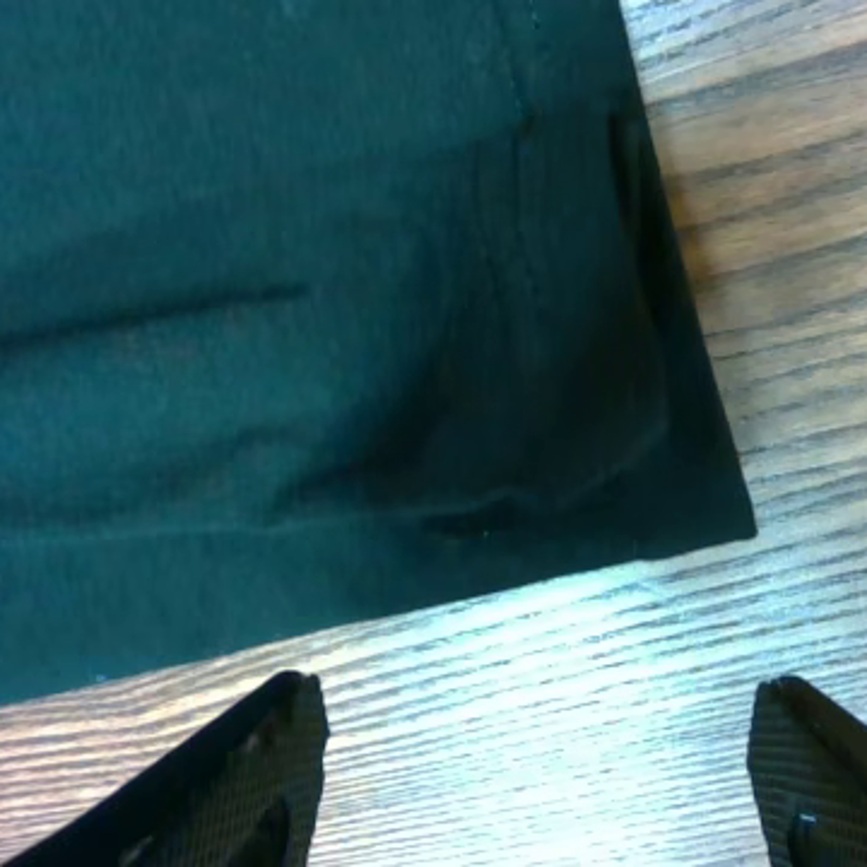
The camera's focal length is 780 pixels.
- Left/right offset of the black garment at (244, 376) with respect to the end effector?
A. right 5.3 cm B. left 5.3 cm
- B
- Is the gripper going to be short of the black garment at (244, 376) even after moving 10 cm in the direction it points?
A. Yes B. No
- B
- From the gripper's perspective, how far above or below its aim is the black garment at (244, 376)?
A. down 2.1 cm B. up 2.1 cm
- B
